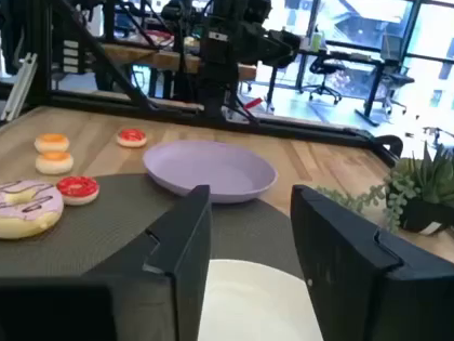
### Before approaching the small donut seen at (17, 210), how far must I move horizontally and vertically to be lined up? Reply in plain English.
Needs 8.1 inches left and 4.6 inches down to point at the small donut seen at (17, 210).

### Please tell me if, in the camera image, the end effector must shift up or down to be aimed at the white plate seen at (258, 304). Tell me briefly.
Down, in the image.

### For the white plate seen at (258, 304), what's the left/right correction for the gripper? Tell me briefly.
0.7 inches right, approximately.

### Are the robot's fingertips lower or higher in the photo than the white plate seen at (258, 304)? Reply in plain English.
In the photo, the robot's fingertips appear higher than the white plate seen at (258, 304).

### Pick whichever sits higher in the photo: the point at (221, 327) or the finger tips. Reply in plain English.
In the photo, the finger tips appear higher than the point at (221, 327).

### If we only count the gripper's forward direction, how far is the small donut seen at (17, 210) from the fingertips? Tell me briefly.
About 7.5 inches, forward only.

